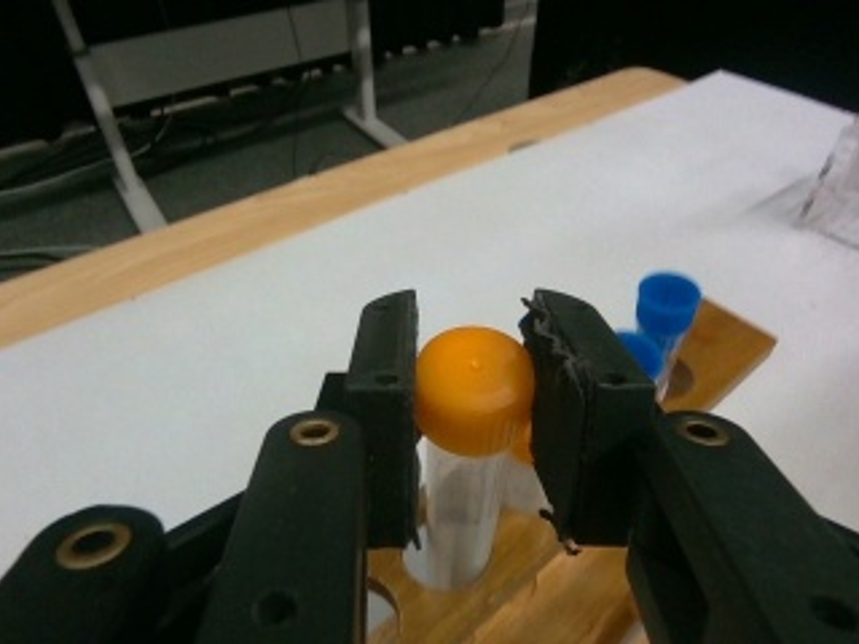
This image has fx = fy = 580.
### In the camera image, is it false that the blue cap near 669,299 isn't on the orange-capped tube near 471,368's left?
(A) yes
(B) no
(B)

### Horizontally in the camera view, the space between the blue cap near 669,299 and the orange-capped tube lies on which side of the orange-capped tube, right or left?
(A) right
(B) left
(A)

